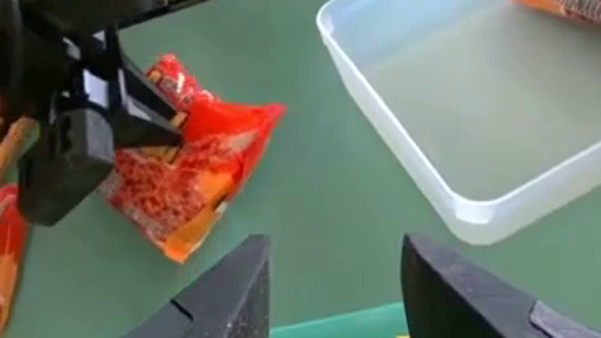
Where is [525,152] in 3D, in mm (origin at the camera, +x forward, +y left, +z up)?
(346, -145, 11)

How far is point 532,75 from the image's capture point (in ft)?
1.243

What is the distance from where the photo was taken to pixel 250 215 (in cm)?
37.2

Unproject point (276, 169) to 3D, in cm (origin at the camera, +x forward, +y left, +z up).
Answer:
(38.9, 1.8, 0.0)

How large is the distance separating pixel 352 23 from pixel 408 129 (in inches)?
3.44

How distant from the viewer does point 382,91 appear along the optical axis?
40.4 centimetres

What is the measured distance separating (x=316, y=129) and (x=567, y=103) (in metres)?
0.173

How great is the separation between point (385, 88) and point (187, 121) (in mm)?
150

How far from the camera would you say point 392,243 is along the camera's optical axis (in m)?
0.336

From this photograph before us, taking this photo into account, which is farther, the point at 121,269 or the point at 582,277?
the point at 121,269

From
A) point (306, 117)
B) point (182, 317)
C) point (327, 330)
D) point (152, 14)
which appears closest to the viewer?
point (182, 317)

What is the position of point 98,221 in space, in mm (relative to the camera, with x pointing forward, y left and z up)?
(399, 152, -40)

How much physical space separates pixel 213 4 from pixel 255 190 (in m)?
0.222

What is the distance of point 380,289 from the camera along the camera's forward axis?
0.320 metres

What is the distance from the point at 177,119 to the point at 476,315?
0.308 meters

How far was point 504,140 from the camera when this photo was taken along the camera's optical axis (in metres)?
0.355

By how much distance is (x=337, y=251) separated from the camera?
0.341m

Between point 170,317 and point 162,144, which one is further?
point 162,144

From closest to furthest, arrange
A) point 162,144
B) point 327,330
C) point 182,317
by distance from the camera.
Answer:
point 182,317
point 327,330
point 162,144

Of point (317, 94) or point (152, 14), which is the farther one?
point (152, 14)

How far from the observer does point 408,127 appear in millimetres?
380

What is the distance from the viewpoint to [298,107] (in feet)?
1.370

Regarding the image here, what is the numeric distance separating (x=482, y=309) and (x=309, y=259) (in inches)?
10.78
